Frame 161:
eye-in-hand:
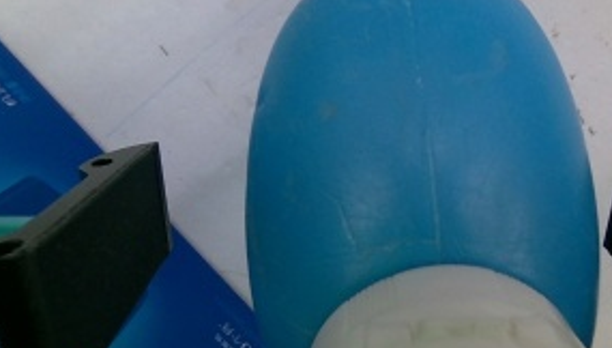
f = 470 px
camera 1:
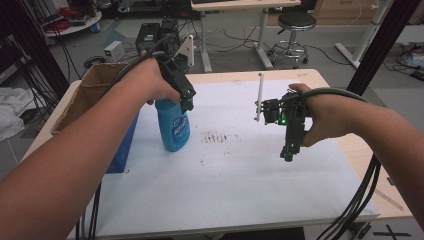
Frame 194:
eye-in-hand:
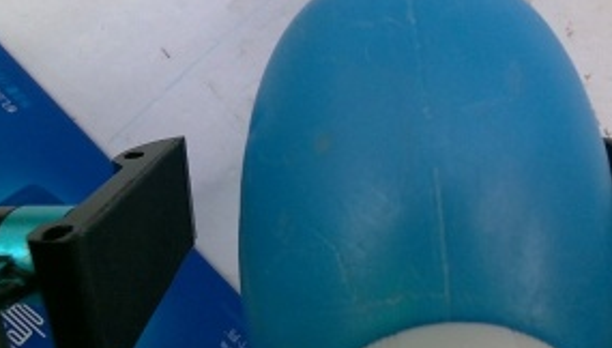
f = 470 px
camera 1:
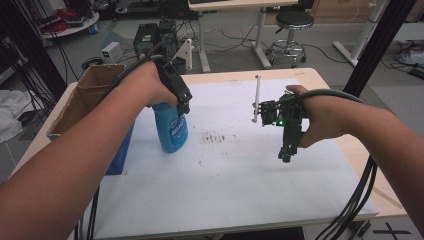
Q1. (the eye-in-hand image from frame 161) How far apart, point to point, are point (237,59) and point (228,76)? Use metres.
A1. about 0.009 m

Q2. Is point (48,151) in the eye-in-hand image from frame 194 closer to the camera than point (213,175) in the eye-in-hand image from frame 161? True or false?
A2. true

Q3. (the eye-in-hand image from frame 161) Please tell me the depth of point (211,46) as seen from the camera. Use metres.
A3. about 0.218 m

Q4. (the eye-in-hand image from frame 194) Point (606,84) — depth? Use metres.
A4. about 0.199 m

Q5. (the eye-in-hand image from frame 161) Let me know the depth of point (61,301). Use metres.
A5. about 0.068 m

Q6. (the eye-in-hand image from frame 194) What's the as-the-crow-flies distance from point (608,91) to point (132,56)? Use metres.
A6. about 0.220 m

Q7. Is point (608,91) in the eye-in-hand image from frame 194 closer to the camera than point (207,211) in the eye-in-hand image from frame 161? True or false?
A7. true

